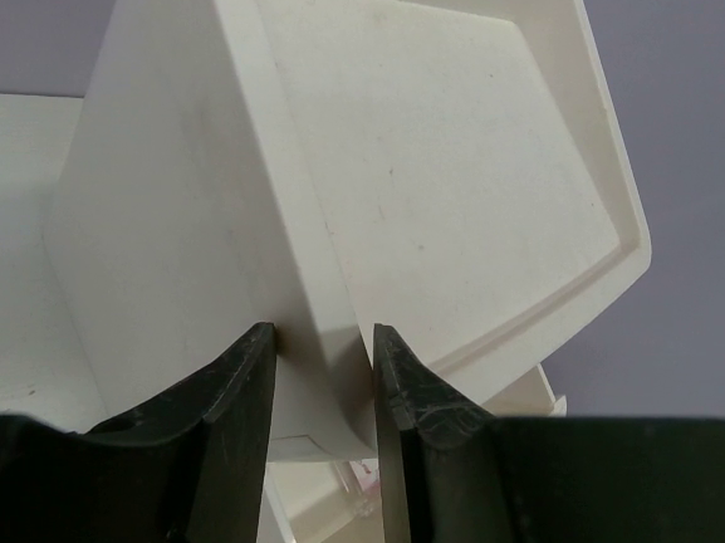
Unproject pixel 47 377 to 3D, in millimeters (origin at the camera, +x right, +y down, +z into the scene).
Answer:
(-201, 67, 302)

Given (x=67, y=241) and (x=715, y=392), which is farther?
(x=715, y=392)

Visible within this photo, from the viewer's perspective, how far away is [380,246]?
20.4 cm

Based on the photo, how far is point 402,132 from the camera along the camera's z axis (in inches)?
9.04

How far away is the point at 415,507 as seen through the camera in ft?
0.20

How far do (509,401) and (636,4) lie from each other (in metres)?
0.40

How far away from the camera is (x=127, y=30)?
0.561 ft

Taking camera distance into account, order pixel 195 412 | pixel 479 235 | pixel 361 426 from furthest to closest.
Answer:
pixel 479 235, pixel 361 426, pixel 195 412

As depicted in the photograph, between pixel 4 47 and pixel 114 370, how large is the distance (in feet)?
0.74

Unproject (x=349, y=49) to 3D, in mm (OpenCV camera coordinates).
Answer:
(-6, -100, 224)

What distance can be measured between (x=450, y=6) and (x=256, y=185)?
0.675ft

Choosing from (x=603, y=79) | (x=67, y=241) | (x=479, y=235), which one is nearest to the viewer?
(x=479, y=235)

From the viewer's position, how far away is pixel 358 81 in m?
0.22

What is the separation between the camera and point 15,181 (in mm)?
328

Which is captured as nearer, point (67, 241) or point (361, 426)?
point (361, 426)

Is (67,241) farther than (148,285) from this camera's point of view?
Yes

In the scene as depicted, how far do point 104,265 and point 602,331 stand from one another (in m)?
0.51

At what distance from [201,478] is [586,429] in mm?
59

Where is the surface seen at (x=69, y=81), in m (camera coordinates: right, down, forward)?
(-0.219, -0.142, 0.359)

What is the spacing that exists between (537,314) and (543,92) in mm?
164

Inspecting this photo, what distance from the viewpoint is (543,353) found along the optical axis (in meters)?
0.22

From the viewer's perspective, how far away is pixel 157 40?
15.8cm

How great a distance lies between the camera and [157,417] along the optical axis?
77 millimetres
